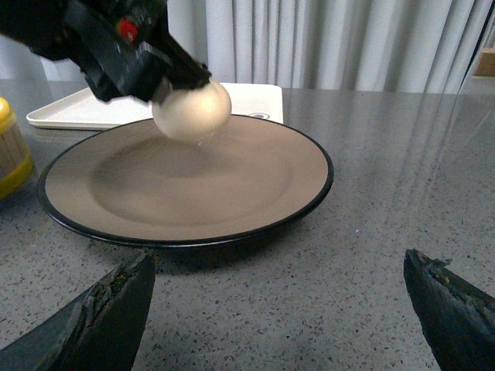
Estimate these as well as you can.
the plate at (129,187) lateral position vs fingertips: 11.1 cm left
the plate at (129,187) forward distance from tips along the tool axis: 15.4 cm
